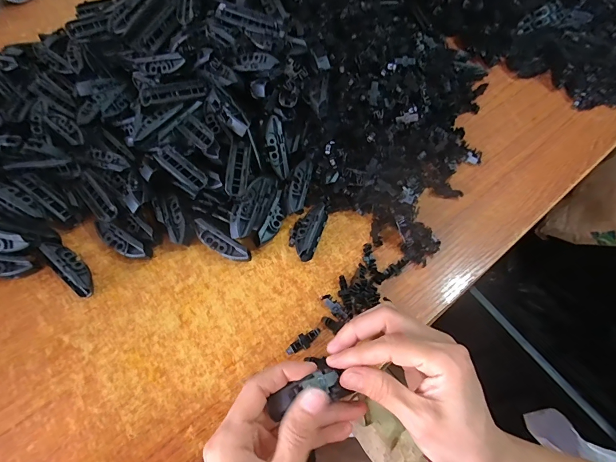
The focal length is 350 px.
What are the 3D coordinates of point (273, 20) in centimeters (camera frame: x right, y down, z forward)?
(-4.0, -24.1, 40.5)

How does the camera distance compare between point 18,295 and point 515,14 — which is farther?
point 515,14

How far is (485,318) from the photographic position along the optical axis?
0.665 m

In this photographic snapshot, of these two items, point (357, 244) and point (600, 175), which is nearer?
point (357, 244)

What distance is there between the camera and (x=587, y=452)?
0.566 meters

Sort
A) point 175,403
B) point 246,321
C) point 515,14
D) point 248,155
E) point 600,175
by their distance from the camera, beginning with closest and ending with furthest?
point 175,403 < point 246,321 < point 248,155 < point 515,14 < point 600,175

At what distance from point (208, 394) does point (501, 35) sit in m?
0.685

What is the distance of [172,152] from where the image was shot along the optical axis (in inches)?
15.06

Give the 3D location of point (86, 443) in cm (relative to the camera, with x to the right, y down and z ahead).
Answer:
(-17.3, 16.7, 27.7)

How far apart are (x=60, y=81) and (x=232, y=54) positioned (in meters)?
0.272

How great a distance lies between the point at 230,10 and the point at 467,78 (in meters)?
0.364

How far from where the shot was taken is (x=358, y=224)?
40.3cm

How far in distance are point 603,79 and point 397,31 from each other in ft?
1.136

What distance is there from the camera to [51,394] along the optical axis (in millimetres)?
294

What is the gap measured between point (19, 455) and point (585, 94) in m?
0.793

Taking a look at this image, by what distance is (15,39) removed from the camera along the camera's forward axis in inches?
22.47

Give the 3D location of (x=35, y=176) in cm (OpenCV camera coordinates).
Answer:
(-29.0, -5.7, 37.5)

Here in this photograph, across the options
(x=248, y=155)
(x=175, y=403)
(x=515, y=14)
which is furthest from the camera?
(x=515, y=14)

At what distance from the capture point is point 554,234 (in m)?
0.770

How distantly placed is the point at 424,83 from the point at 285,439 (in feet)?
1.491

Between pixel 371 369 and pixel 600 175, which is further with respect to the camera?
pixel 600 175

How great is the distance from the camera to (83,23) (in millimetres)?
460

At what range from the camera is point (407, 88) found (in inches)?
17.89
